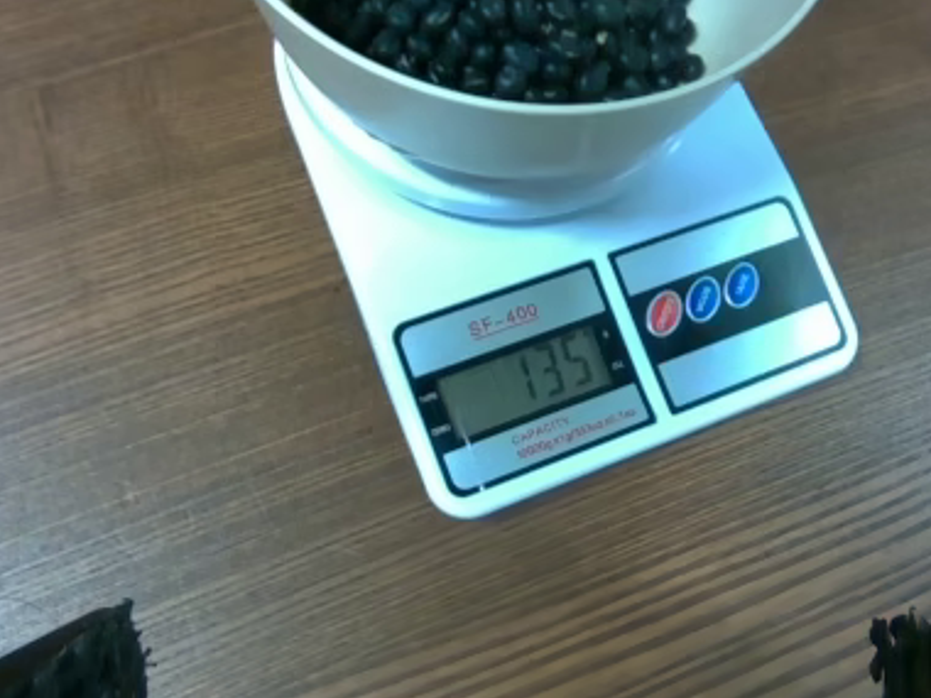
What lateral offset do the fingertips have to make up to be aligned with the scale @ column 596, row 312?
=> right by 0.8 inches
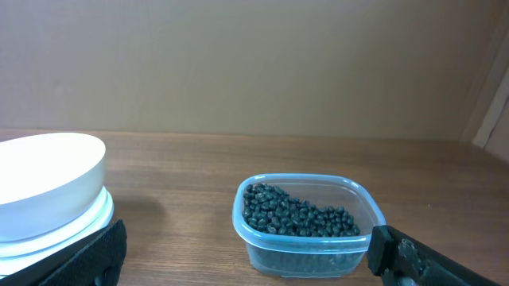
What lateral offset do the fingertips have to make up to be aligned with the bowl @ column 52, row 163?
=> left by 11.3 inches
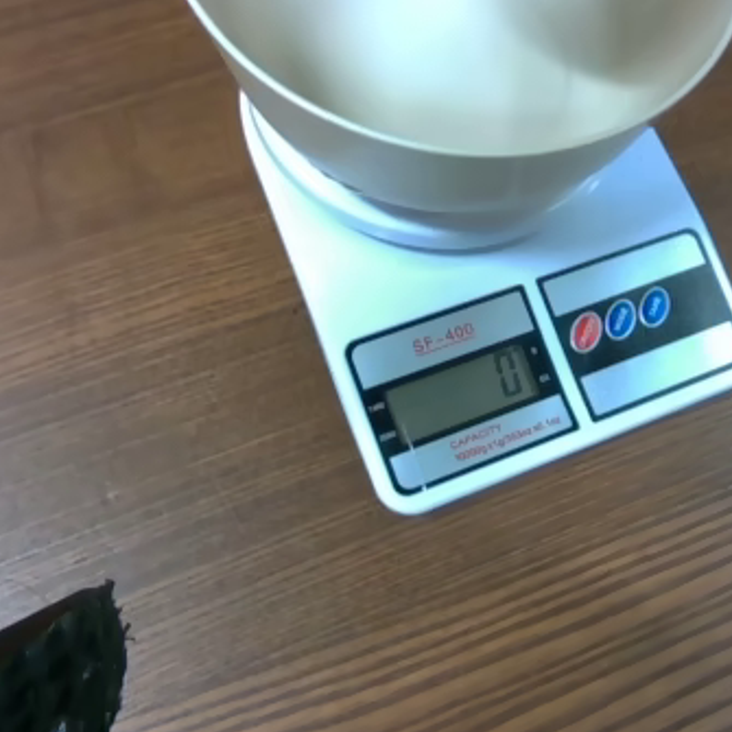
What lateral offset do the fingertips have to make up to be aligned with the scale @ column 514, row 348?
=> right by 0.6 inches
